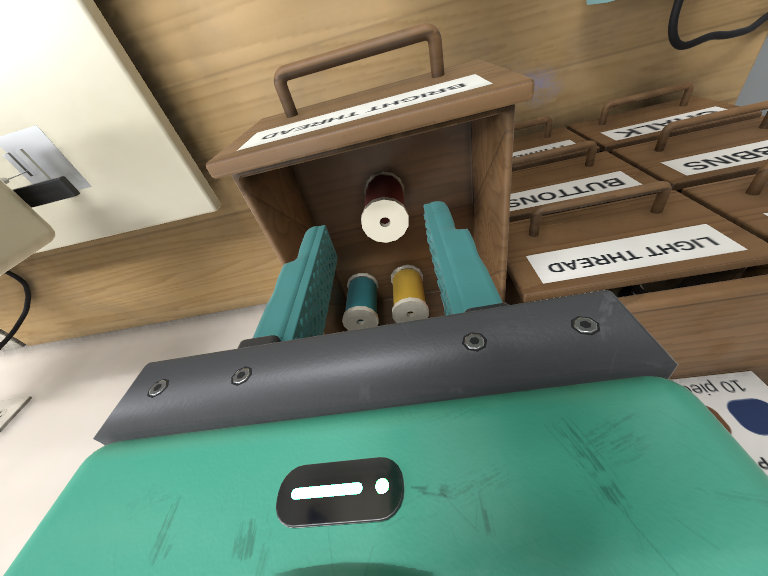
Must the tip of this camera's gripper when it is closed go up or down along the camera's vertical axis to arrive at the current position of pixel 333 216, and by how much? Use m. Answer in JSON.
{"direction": "up", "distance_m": 0.029}

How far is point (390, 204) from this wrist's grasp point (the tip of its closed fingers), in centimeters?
3.8

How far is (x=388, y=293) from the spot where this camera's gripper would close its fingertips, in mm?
147

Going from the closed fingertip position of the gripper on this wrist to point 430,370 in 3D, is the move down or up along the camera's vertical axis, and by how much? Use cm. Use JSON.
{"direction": "down", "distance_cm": 4.4}

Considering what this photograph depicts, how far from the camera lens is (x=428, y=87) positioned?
145mm

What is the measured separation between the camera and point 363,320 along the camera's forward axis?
253 mm

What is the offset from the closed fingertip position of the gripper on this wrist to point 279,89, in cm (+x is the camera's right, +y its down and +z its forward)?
(-5.4, -8.1, 1.4)

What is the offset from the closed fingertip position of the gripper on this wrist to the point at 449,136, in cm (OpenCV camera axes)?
(4.7, -7.3, 4.9)

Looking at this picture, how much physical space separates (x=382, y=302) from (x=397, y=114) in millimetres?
195

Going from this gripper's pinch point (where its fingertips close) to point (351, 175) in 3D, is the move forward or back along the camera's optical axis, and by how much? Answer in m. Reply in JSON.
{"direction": "forward", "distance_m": 0.066}

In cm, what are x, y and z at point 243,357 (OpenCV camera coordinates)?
(-3.3, 1.6, 7.0)

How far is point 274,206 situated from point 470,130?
0.442ft

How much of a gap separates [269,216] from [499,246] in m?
0.134

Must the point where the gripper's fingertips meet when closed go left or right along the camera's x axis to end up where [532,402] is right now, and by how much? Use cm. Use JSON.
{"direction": "right", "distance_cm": 2.7}

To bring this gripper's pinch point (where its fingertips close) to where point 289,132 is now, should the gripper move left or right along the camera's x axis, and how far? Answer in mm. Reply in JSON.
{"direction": "left", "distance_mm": 41}

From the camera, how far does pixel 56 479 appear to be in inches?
15.98

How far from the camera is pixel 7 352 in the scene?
2.211ft

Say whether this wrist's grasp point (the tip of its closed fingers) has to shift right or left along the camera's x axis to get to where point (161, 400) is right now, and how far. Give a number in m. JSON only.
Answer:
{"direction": "left", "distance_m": 0.046}

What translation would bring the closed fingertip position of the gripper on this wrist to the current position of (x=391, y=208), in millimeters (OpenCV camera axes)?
(8, -20, 31)

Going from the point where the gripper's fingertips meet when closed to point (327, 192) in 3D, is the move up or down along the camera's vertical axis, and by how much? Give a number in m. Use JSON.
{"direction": "up", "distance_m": 0.043}
